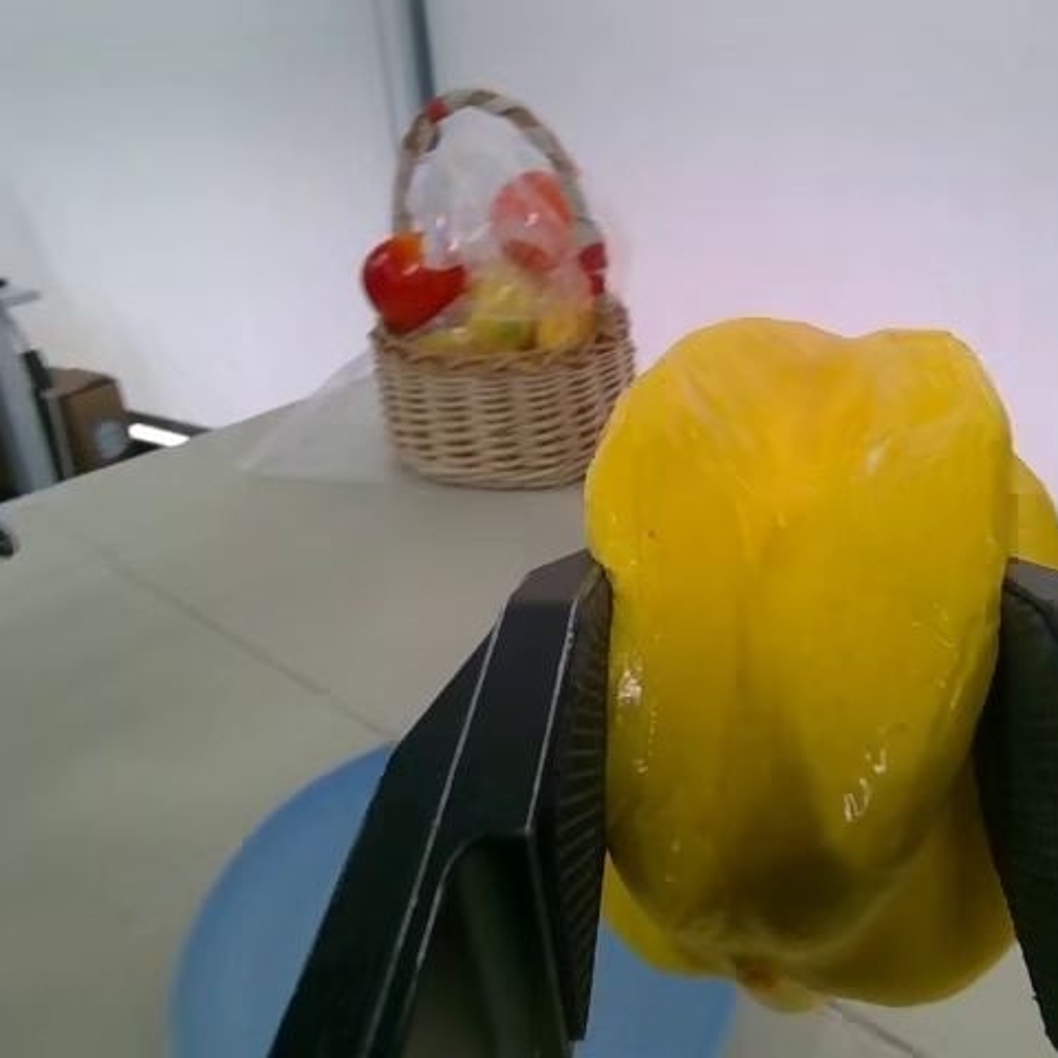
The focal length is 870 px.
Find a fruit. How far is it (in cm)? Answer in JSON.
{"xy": [810, 649], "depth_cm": 7.5}
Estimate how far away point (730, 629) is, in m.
0.077
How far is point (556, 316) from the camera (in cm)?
63.3
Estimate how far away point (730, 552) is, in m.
0.080
